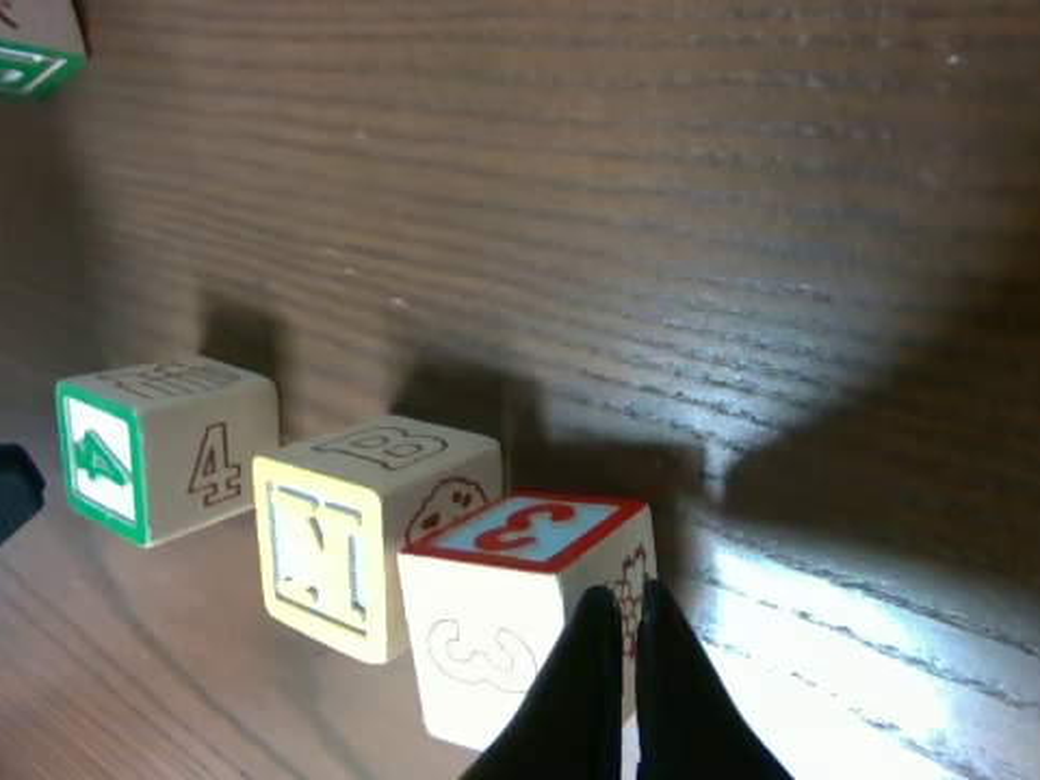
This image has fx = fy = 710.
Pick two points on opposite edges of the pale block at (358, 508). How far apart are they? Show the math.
True size: about 4.1 cm
Opposite edges: (288, 623), (413, 420)
Apparent size = sqrt((413 - 288)^2 + (623 - 420)^2) = 238 px
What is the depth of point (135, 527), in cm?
13.9
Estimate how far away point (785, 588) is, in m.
0.11
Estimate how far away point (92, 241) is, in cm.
18.3
